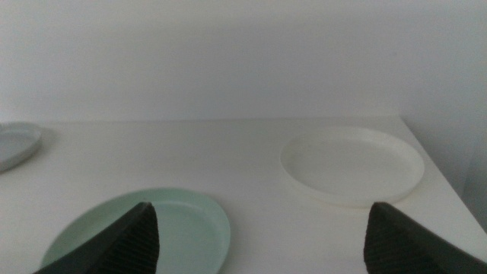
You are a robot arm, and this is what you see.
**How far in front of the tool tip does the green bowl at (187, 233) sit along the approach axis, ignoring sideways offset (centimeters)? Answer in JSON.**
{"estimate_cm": 22.3}

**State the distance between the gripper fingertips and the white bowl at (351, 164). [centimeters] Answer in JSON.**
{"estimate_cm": 40.7}

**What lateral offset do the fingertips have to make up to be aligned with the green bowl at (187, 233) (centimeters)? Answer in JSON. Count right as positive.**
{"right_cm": -7.0}

